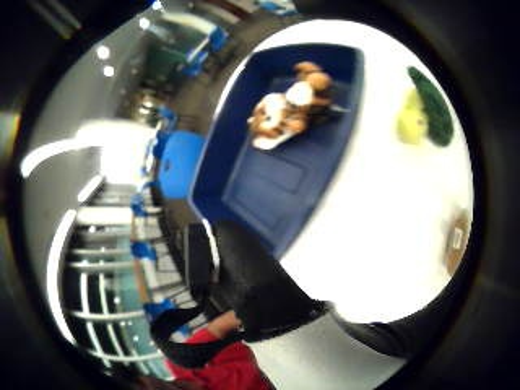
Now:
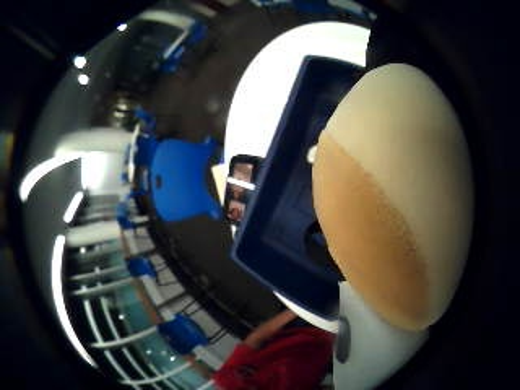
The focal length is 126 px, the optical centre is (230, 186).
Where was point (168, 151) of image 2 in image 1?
[178, 140]
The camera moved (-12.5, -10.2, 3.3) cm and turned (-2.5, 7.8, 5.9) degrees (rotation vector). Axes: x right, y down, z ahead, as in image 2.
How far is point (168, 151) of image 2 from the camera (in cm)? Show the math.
In image 1: (178, 140)
Lens distortion: too large to triangulate
Depth ≈ 71.6 cm
